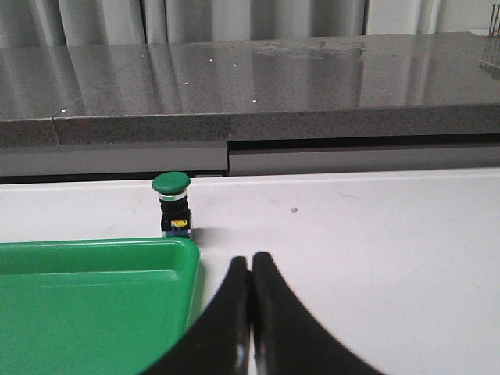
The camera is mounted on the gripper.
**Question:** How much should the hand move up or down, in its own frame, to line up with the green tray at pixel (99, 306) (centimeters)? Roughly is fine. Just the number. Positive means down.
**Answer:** 16

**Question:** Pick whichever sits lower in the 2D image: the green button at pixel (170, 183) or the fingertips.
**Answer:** the fingertips

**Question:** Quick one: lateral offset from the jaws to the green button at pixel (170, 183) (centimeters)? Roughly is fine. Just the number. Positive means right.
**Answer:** -8

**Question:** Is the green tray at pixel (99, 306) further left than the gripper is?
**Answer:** yes

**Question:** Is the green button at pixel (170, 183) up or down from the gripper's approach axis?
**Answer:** down

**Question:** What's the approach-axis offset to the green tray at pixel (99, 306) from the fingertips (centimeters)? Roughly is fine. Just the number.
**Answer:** 19

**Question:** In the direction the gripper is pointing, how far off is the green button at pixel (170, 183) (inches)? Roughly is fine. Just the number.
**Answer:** 10

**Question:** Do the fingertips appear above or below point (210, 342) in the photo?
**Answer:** above

